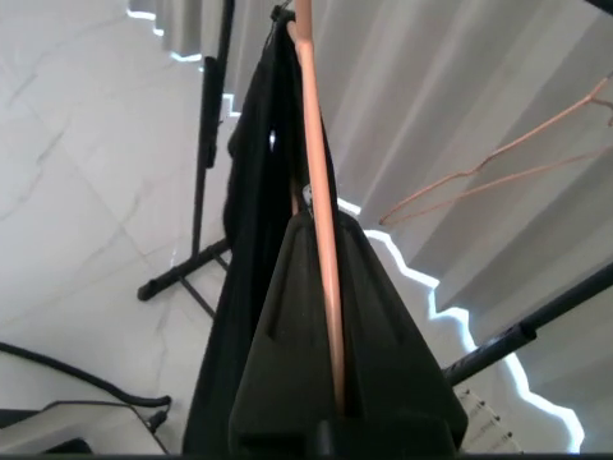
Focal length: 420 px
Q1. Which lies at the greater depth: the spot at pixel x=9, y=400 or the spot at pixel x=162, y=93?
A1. the spot at pixel x=162, y=93

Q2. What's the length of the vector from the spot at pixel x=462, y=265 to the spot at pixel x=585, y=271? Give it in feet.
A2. approx. 1.1 ft

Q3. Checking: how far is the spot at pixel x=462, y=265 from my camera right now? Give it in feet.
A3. approx. 4.5 ft

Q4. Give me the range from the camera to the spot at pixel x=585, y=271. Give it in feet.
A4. approx. 3.6 ft

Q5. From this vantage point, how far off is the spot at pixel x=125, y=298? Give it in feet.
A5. approx. 4.0 ft

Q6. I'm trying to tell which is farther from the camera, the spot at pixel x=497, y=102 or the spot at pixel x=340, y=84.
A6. the spot at pixel x=340, y=84

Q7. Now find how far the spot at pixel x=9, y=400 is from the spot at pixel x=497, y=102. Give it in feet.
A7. approx. 4.7 ft

